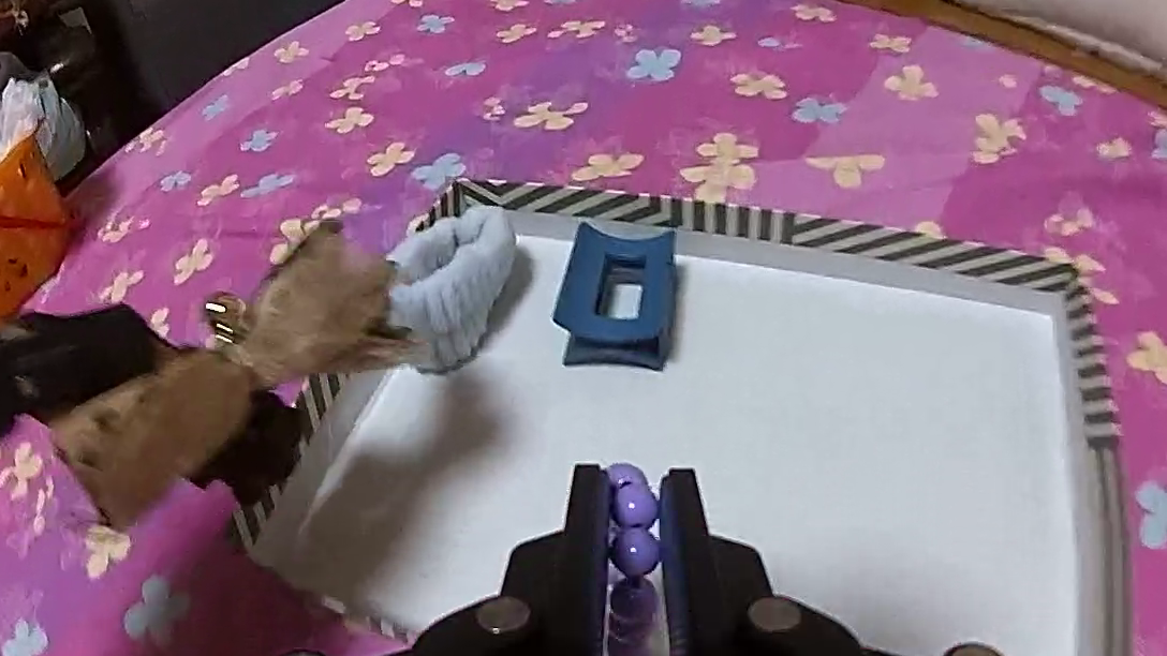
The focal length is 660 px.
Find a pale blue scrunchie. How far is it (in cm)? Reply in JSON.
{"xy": [452, 268], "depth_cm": 28.3}
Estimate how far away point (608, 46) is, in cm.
53.1
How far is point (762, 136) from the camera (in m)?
0.41
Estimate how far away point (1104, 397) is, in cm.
21.5
